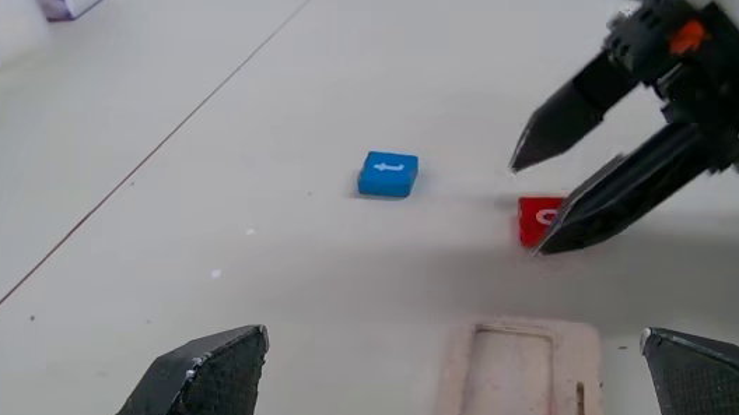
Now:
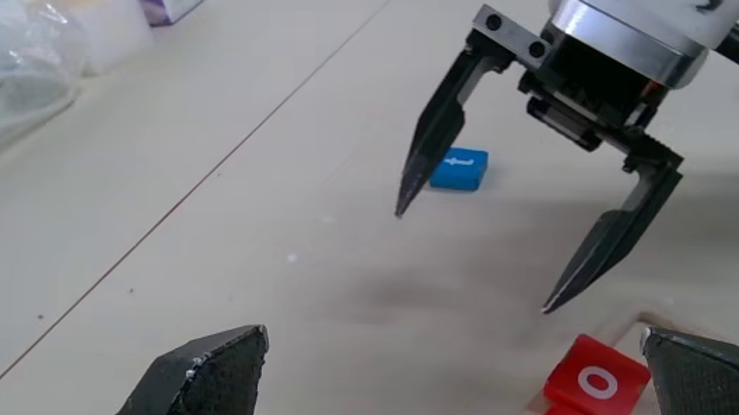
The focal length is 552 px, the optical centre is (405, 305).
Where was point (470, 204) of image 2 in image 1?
[403, 212]
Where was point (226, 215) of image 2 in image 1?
[140, 230]
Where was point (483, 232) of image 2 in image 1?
[417, 241]
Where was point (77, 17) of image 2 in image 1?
out of view
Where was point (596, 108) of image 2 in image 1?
moved
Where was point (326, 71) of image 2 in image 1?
[246, 72]
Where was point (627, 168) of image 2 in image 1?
moved
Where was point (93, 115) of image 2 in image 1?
out of view
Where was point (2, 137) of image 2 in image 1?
out of view
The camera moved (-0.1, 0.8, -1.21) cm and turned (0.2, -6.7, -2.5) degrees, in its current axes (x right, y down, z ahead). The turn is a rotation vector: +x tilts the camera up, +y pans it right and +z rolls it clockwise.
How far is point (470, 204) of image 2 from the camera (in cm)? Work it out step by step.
In image 1: (403, 212)
Lens distortion: small
Without the rotation = (403, 212) rotated by (-0.2, 6.7, 2.5) degrees = (472, 215)
Shift in y = 215 - 204 = 11 px
Pixels from centre = 215 - 305 = -90 px
Depth = (focal length * move down - pixels from centre * move ahead) / shift = (552 * 0.8 - (-90) * (-1.21)) / 11 = (441.6 - 108.9) / 11 = 332.7 / 11 = 30.2 cm
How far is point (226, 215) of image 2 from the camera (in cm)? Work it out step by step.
In image 1: (140, 230)
Lens distortion: small
Without the rotation = (140, 230) rotated by (-0.2, 6.7, 2.5) degrees = (219, 226)
Shift in y = 226 - 215 = 11 px
Pixels from centre = 226 - 305 = -79 px
Depth = (focal length * move down - pixels from centre * move ahead) / shift = (552 * 0.8 - (-79) * (-1.21)) / 11 = (441.6 - 95.59) / 11 = 346.01 / 11 = 31.5 cm
